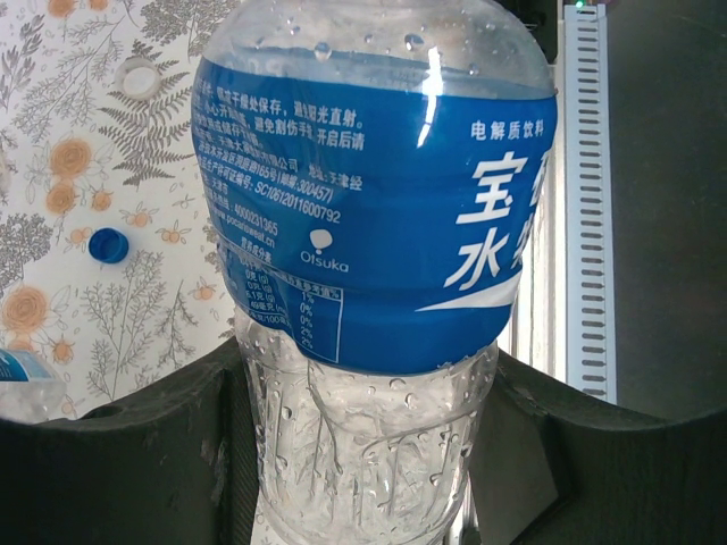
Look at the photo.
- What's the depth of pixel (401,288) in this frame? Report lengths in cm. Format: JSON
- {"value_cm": 6.7}
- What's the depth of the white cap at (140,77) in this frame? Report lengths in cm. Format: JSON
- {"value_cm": 43.7}
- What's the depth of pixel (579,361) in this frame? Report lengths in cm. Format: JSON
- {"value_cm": 36.7}
